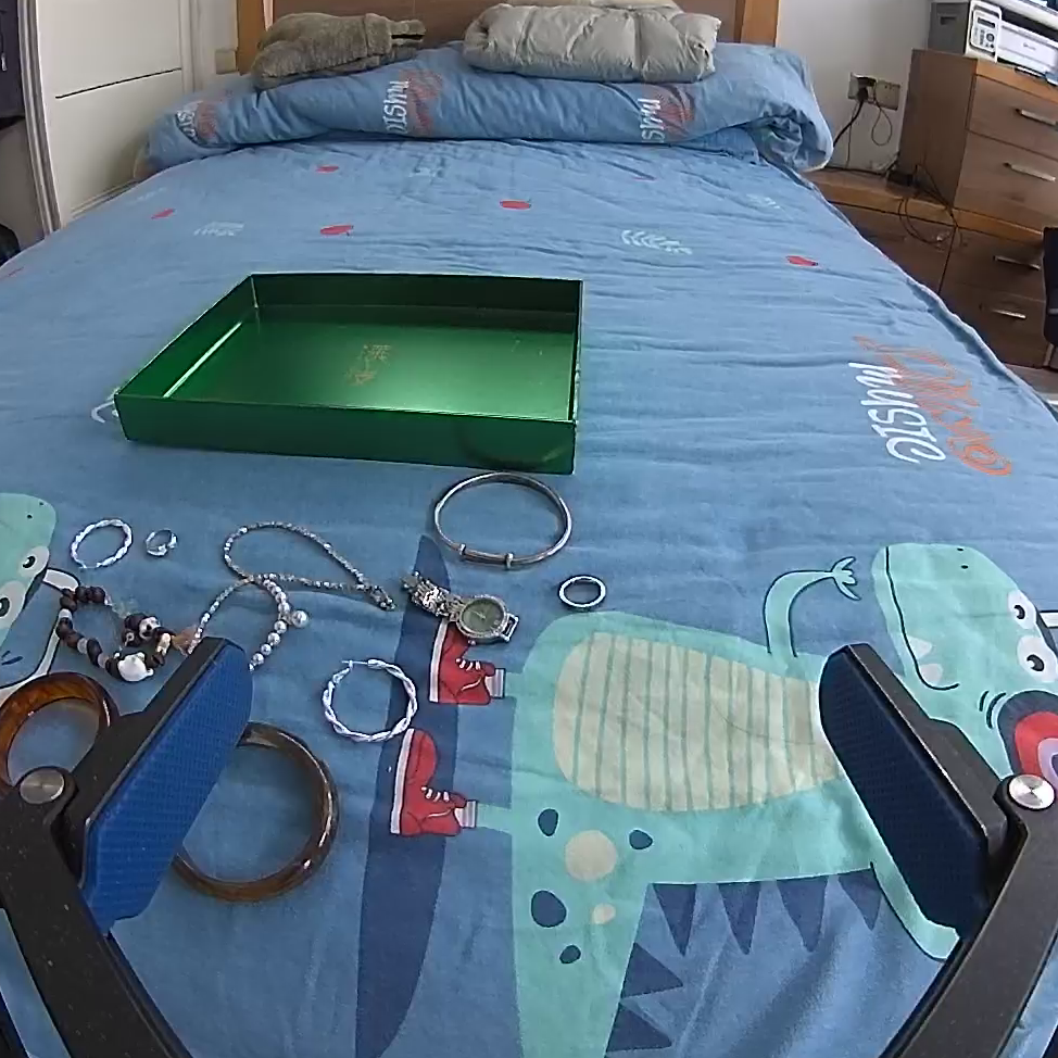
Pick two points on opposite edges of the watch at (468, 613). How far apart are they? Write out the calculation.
True size ≈ 5.0 cm
Edge pixels: (410, 596), (515, 628)
Size in the image = √((515 - 410)² + (628 - 596)²) = 110 px
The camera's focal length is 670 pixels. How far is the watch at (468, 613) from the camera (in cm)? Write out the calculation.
Depth = focal length × true size / size in the image = 670 × 5.0 / 110 = 30.5 cm
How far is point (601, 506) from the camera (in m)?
0.36
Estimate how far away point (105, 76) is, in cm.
131.5
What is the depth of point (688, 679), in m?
0.27
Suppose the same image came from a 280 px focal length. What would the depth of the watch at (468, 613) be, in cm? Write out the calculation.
Depth = focal length × true size / size in the image = 280 × 5.0 / 110 = 12.7 cm
